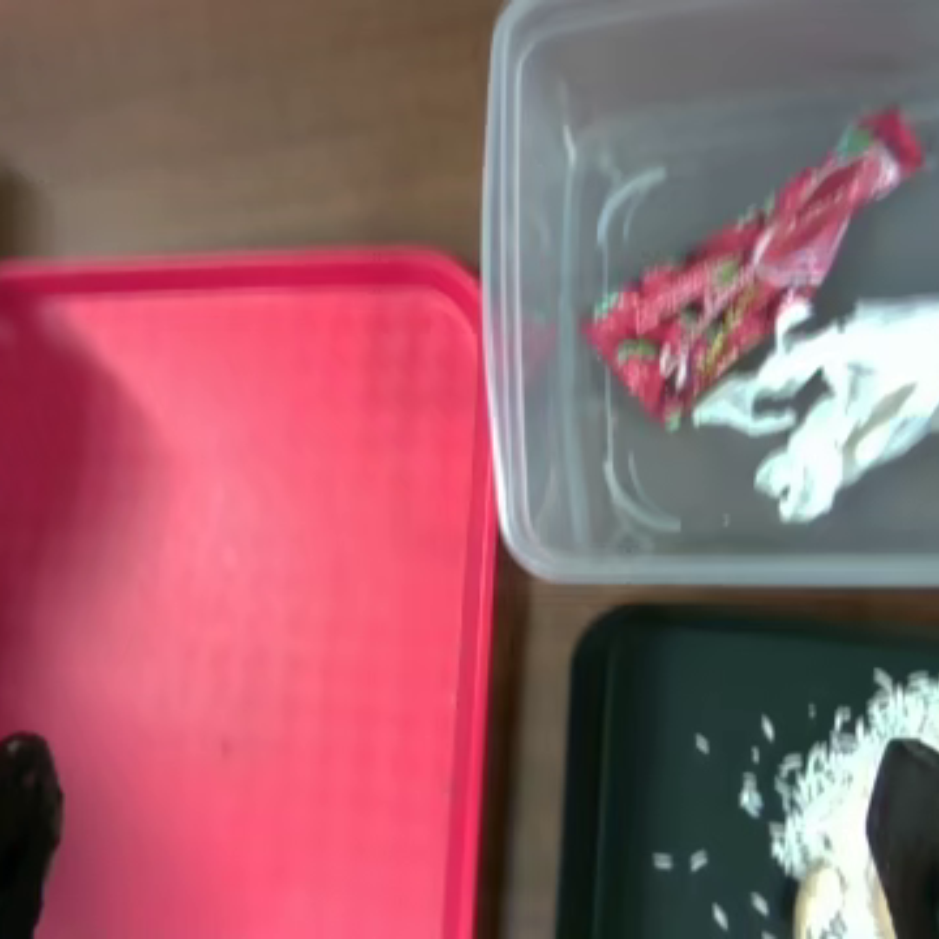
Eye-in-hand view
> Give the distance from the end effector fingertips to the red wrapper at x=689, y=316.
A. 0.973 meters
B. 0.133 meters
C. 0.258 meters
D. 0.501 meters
C
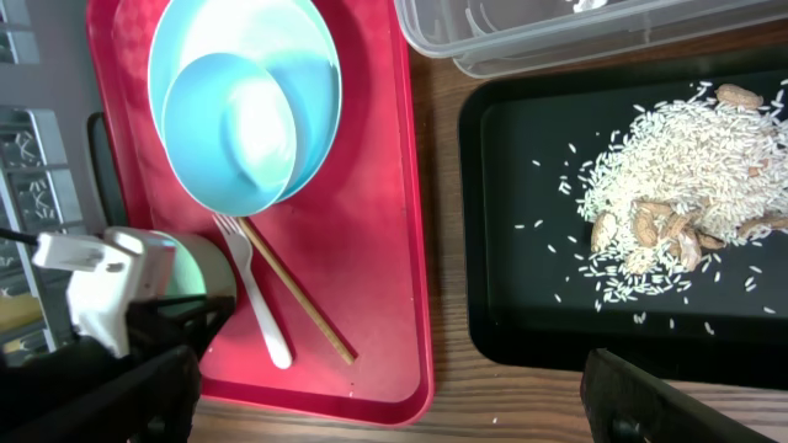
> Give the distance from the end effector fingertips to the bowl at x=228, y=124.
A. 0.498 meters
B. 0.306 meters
B
